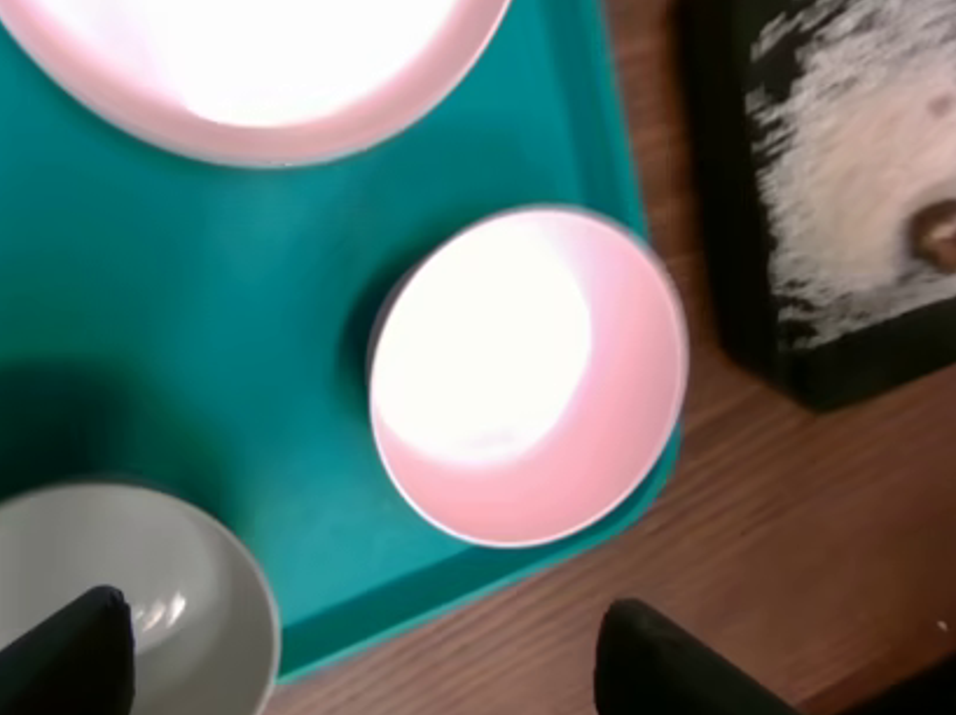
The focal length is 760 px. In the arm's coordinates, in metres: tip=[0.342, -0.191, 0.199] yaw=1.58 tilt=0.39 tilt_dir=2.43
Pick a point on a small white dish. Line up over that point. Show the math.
Small white dish: at (78, 536)
Going straight down, the gripper lands at: (228, 362)
Gap right in the image ≈ -0.056 m
Gap up in the image ≈ -0.061 m
Image right, in the arm's axes = (cos(yaw), sin(yaw)) = (cos(1.58), sin(1.58)) = (-0.009, 1.000)
Image up, in the arm's axes = (-sin(yaw), cos(yaw)) = (-1.000, -0.009)
Move = gap right × image right + gap up × image up = -0.056 × (-0.009, 1.000) + (-0.061) × (-1.000, -0.009) = (0.062, -0.055) m
New position = tip + move = (0.342, -0.191) + (0.062, -0.055) = (0.404, -0.246) m
Distance to move = √(0.062² + (-0.055)²) = 0.083 m
Lined up already (within 0.02 m)? 0.083 ≥ 0.02, so no
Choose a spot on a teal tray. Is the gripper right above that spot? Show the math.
Teal tray: at (43, 302)
Going straight down, the gripper lands at: (228, 362)
Gap right in the image ≈ -0.063 m
Gap up in the image ≈ 0.023 m
Image right, in the arm's axes = (cos(yaw), sin(yaw)) = (cos(1.58), sin(1.58)) = (-0.009, 1.000)
Image up, in the arm's axes = (-sin(yaw), cos(yaw)) = (-1.000, -0.009)
Move = gap right × image right + gap up × image up = -0.063 × (-0.009, 1.000) + 0.023 × (-1.000, -0.009) = (-0.022, -0.063) m
New position = tip + move = (0.342, -0.191) + (-0.022, -0.063) = (0.320, -0.254) m
Distance to move = √((-0.022)² + (-0.063)²) = 0.067 m
Lined up (within 0.02 m)? 0.067 ≥ 0.02, so no
